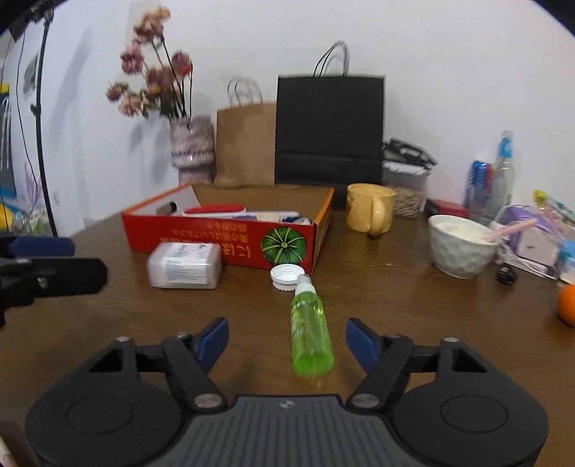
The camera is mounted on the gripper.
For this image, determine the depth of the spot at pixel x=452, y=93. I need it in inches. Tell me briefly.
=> The spot at pixel x=452, y=93 sits 19.1 inches from the camera.
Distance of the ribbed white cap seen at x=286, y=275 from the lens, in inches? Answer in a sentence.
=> The camera sees the ribbed white cap seen at x=286, y=275 at a depth of 12.7 inches.
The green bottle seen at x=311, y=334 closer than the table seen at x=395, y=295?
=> yes
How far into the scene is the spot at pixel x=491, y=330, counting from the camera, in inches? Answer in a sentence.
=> The distance between the camera and the spot at pixel x=491, y=330 comes out to 9.3 inches.
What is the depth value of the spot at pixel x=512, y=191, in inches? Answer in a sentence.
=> The spot at pixel x=512, y=191 is at a depth of 19.5 inches.
